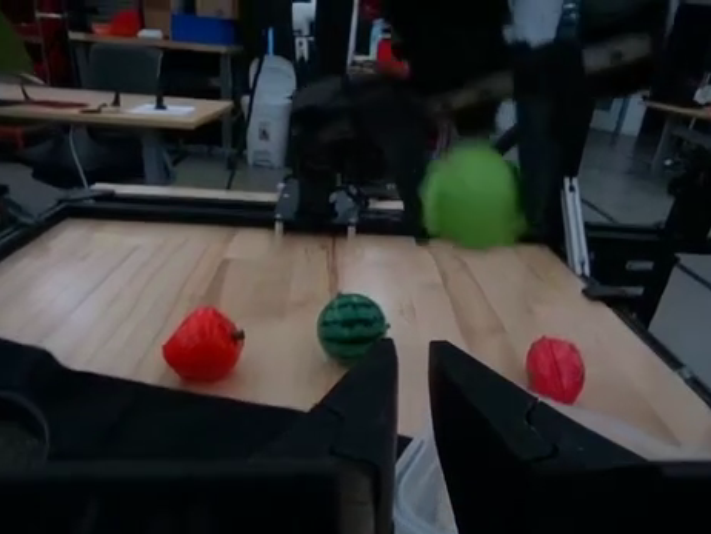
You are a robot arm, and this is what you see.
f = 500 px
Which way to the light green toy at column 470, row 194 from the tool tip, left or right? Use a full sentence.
Aligning the TCP with the light green toy at column 470, row 194 requires a shift to the right.
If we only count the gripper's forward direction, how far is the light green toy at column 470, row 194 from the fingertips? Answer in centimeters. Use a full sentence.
The remaining forward travel before the fingers are even with the light green toy at column 470, row 194 is 12.1 cm.
